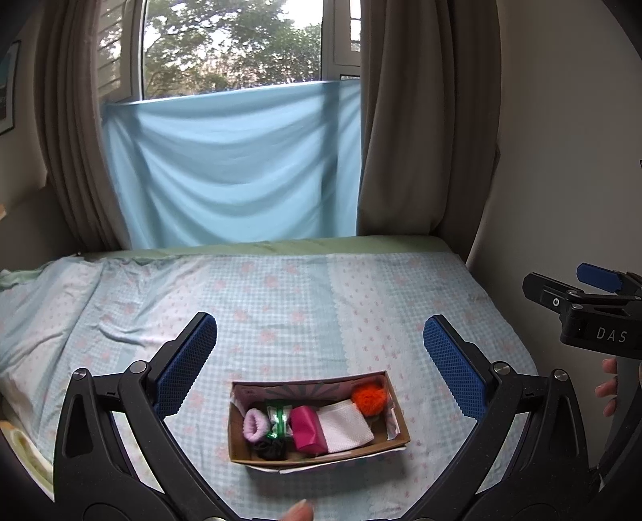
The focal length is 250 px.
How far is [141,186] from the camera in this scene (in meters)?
0.974

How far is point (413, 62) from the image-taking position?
2.074 ft

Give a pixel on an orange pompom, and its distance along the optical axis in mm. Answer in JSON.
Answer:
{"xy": [368, 397], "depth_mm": 414}

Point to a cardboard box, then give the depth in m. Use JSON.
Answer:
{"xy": [397, 435], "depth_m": 0.349}

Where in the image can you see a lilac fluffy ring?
[255,424]

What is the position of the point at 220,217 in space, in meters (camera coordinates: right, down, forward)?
(-0.493, -0.135, 1.135)

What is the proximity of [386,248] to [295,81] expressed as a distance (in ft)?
2.577

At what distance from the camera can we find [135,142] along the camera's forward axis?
848 millimetres

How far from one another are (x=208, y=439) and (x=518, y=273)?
1.105m

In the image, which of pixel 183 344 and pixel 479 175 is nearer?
pixel 183 344

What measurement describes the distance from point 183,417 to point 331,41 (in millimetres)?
1337

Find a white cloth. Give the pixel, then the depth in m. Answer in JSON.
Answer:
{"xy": [346, 427], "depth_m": 0.387}

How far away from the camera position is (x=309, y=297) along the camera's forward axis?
0.739 m

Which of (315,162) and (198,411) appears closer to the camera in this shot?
(198,411)

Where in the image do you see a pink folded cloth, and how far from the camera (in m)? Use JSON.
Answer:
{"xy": [307, 428], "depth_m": 0.370}

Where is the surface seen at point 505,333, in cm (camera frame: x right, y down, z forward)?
(56.4, 27.2, 57.0)

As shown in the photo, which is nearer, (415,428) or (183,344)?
(183,344)

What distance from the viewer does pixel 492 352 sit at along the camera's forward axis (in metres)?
0.531

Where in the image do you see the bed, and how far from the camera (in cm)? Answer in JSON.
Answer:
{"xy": [281, 305], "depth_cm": 71.6}

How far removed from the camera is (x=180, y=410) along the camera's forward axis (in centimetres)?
41.3

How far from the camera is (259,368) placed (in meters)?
0.540

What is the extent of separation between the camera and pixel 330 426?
1.306 feet

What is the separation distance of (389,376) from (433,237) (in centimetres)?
69.9
